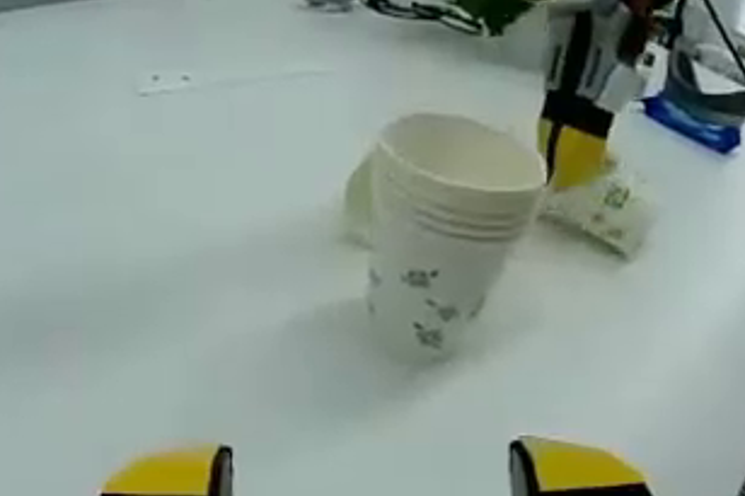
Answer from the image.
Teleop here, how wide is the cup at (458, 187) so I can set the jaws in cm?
6.0 centimeters
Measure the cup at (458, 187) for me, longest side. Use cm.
11.1 centimeters
